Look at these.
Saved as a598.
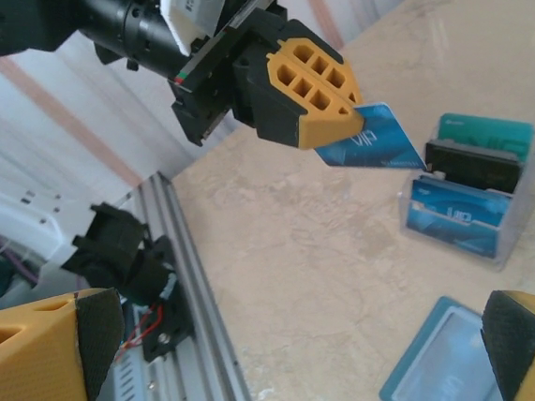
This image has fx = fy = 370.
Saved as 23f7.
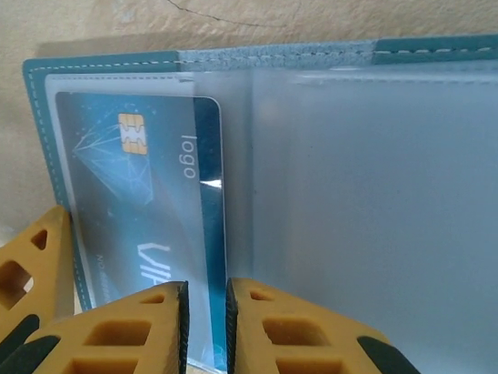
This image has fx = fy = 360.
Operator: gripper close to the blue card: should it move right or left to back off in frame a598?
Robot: Left
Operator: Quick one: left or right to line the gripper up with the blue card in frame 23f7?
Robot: Left
